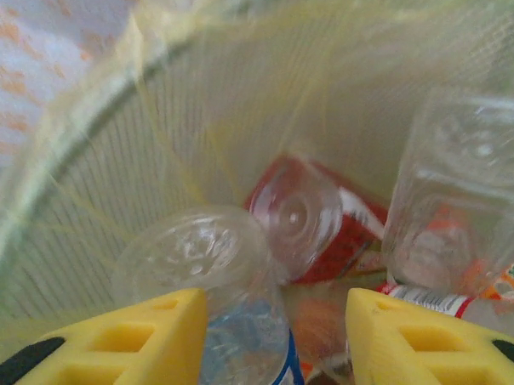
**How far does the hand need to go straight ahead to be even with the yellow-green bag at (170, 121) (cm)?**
6.6 centimetres

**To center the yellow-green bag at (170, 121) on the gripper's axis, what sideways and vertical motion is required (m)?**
left by 0.044 metres / up by 0.033 metres

